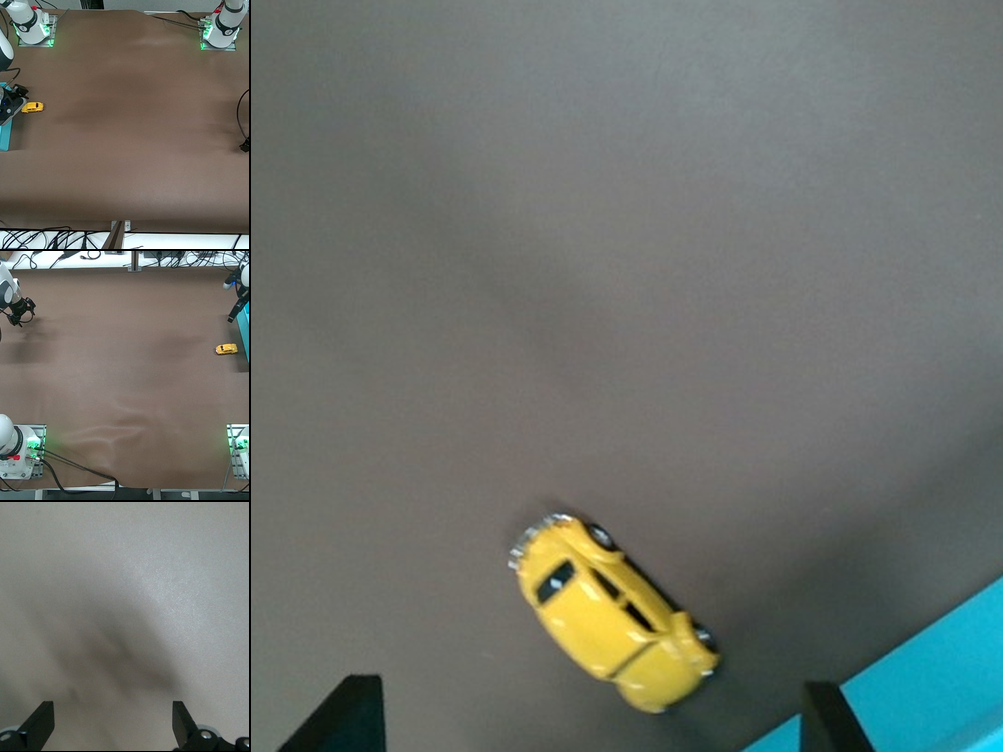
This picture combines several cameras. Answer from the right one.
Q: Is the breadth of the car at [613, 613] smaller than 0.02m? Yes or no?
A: no
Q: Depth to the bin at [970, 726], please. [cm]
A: It's about 24.7cm away.
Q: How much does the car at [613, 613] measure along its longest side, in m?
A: I'd put the car at [613, 613] at 0.110m.
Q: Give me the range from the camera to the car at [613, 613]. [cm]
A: Close to 31.9cm.
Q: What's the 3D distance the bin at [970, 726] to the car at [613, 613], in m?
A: ~0.149m
